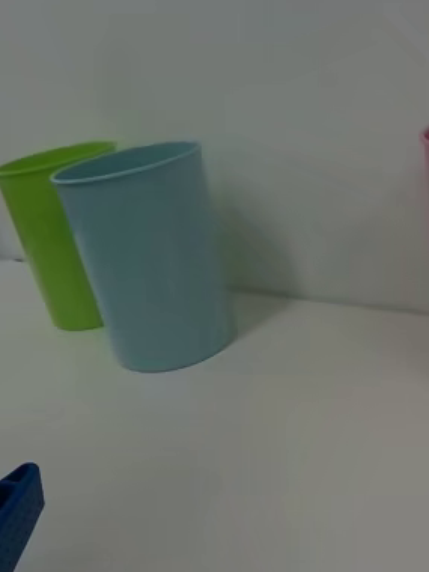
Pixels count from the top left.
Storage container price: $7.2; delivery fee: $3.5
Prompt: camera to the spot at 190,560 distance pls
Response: Its depth is about 400 millimeters.

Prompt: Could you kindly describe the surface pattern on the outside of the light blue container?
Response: Plain and smooth, no pattern

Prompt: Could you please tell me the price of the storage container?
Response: $7.2

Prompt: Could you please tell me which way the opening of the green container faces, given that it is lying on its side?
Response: The green container is actually standing upright, with its opening facing up.

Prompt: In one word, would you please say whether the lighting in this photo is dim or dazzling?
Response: Dim

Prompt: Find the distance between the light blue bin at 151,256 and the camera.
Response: Roughly 573 millimeters from the viewpoint.

